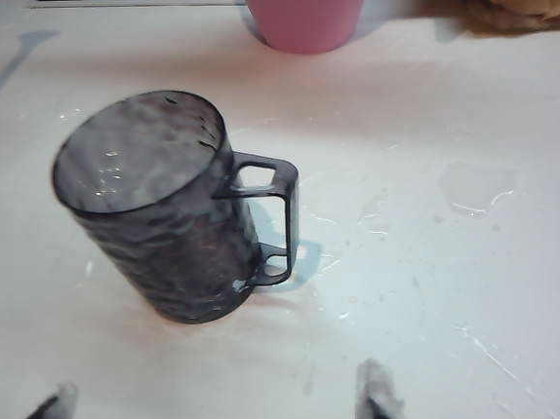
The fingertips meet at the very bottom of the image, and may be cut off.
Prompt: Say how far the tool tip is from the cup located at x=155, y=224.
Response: Around 3.6 inches

